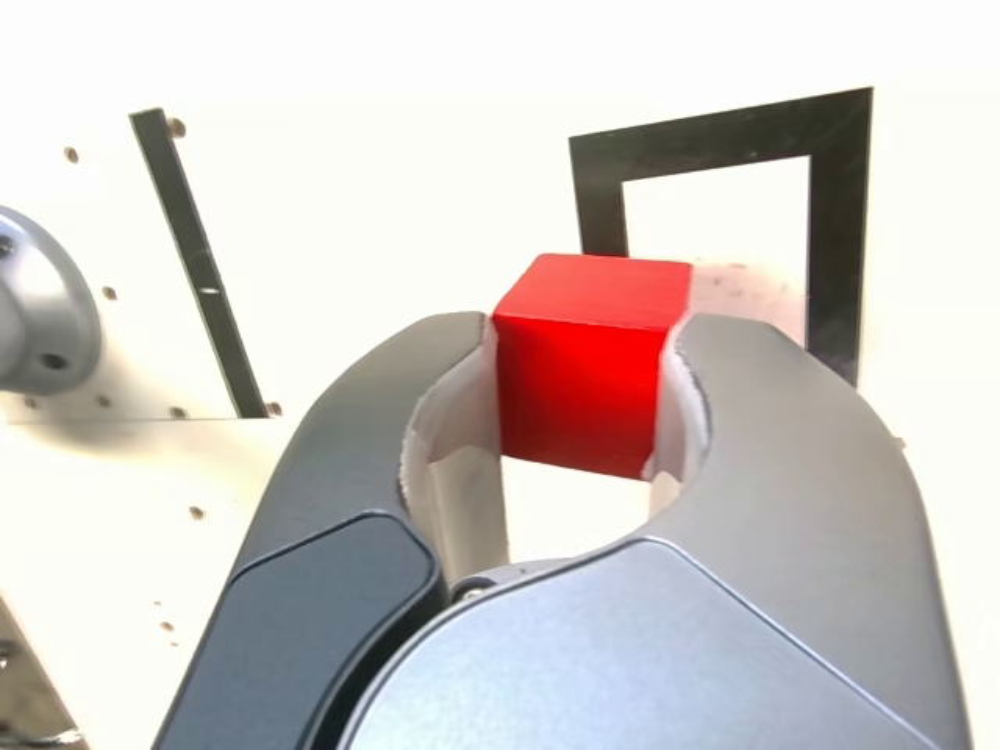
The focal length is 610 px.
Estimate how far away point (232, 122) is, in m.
0.256
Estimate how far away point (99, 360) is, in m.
0.333
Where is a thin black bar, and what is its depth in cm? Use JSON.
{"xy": [150, 128], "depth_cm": 26.7}
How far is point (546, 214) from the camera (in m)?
0.235
